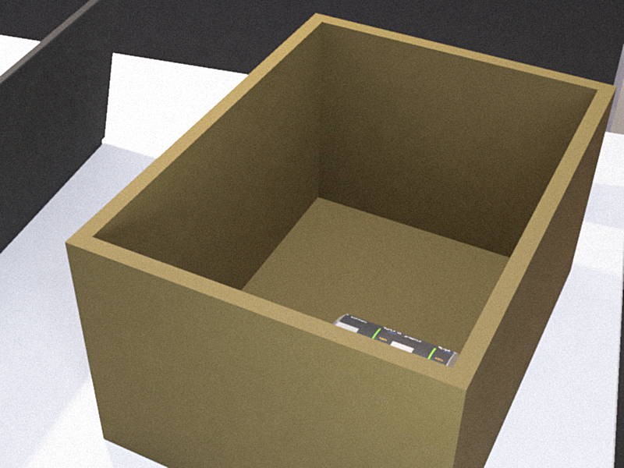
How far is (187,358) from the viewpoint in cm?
69.3

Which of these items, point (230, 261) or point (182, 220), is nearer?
point (182, 220)

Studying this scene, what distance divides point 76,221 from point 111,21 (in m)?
0.22

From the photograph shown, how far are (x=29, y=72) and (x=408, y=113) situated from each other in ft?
1.21

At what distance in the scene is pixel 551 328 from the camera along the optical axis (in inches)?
36.60

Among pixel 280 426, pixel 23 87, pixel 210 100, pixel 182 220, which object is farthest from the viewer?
pixel 210 100

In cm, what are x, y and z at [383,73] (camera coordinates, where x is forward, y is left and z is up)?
(94.5, -7.0, 15.8)

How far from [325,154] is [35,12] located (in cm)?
205.4

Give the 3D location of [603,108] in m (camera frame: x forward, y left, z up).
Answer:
(0.827, -0.251, 0.109)

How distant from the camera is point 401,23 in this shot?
2.81 m

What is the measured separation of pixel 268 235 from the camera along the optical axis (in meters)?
0.98

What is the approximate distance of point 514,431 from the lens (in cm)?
83.2

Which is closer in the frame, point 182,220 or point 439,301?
point 182,220

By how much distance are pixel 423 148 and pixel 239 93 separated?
0.23 metres

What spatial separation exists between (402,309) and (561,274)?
0.511 feet

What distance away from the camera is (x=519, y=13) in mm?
2867

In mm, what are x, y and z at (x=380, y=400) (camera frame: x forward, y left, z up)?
(621, -44, -108)

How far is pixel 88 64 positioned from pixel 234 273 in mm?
287

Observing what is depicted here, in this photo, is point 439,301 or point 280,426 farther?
point 439,301

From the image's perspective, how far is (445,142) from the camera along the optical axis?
3.144ft

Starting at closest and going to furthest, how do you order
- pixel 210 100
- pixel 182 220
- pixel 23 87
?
1. pixel 182 220
2. pixel 23 87
3. pixel 210 100

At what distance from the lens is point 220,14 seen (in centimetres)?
283.5

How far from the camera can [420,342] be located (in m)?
0.81
